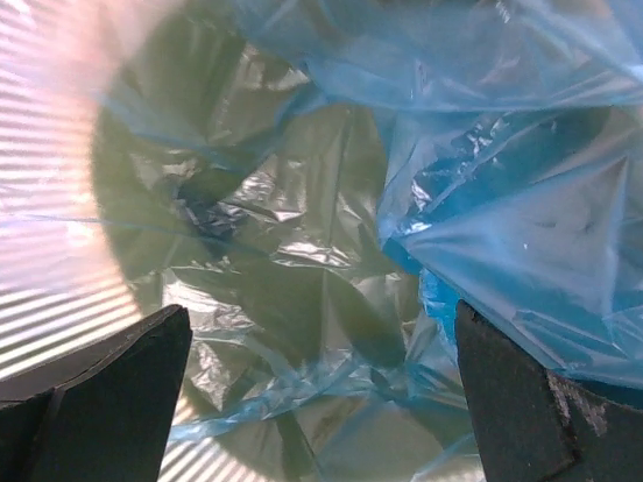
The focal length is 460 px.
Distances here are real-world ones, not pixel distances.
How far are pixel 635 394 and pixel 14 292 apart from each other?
0.639 feet

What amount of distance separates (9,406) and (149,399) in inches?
1.97

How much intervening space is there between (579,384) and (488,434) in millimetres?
44

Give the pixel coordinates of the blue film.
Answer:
(521, 245)

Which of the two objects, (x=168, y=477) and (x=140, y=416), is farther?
(x=168, y=477)

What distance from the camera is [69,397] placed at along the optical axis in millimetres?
78

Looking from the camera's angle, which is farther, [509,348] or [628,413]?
[509,348]

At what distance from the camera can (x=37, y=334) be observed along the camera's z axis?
174 millimetres

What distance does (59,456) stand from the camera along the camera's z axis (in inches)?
2.95

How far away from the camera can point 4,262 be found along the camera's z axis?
0.17m

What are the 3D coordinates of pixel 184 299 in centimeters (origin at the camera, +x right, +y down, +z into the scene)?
(-6.6, 2.8, 21.7)

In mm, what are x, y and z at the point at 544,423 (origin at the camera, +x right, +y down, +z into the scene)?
(43, 35, 86)

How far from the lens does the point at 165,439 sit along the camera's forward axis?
0.12 m

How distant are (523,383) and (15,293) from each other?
17.7 centimetres

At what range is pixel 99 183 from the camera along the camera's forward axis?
7.70 inches

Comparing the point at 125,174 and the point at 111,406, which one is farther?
the point at 125,174

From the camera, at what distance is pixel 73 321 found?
18.5cm

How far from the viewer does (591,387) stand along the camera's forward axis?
0.08 meters
